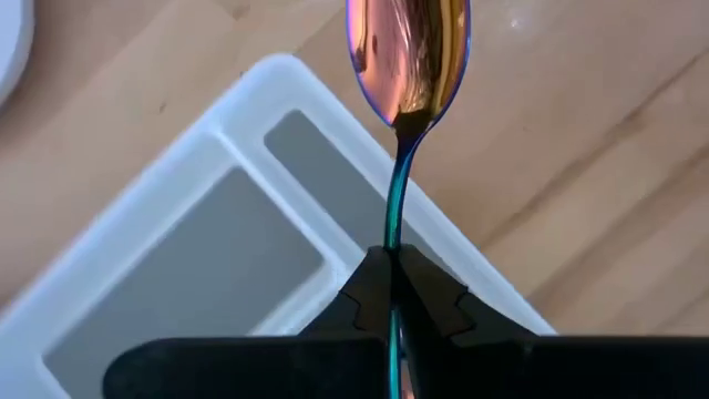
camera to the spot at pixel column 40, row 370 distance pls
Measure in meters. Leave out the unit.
0.256
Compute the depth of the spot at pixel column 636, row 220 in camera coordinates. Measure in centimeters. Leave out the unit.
23.5
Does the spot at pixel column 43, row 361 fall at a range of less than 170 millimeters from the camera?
no
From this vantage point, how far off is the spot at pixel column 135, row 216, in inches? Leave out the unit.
8.8
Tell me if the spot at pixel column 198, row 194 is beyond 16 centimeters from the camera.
yes
